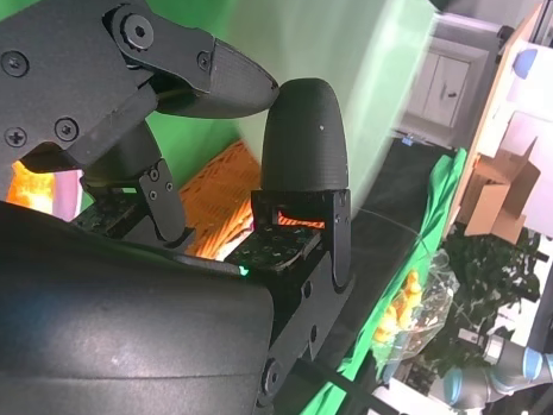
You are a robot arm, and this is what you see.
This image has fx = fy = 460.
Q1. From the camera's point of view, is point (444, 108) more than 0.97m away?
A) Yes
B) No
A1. A

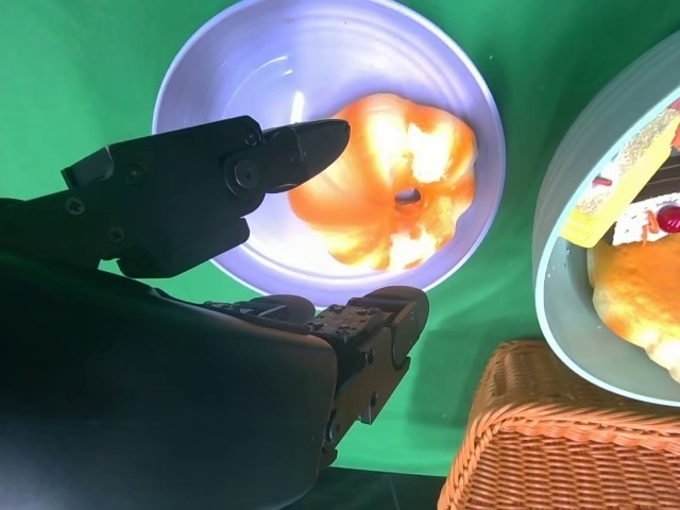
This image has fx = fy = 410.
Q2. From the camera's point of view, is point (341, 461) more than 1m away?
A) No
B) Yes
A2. A

